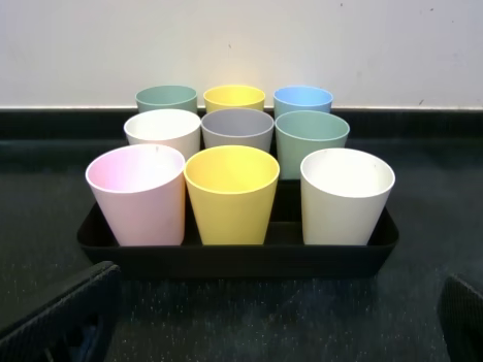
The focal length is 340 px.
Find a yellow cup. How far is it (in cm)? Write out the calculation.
Pixel: (230, 171)
Edge pixels: (231, 145), (231, 243)
Span in the image = 243 − 145 = 98 px
Physical span ≈ 8.5 cm
Distance = focal length × physical span ÷ span in the image = 340 × 8.5 ÷ 98 = 29.5 cm
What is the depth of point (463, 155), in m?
0.50
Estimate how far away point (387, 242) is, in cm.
28.2
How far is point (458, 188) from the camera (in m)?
0.42
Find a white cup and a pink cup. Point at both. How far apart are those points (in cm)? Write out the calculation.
White cup: pixel (347, 176), depth ≈ 30.2 cm
Pink cup: pixel (133, 175), depth ≈ 29.3 cm
Offset in the image plane ≈ 18.9 cm
Depth offset = 30.2 − 29.3 = 0.9 cm
Total distance = √(offset in the image plane² + depth offset²) = √(18.9² + 0.9²) = 18.9 cm
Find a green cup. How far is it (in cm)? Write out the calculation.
Pixel: (310, 130)
Edge pixels: (276, 147), (346, 139)
Span in the image = √((346 − 276)² + (147 − 139)²) = 70 px
Physical span ≈ 6.9 cm
Distance = focal length × physical span ÷ span in the image = 340 × 6.9 ÷ 70 = 33.5 cm
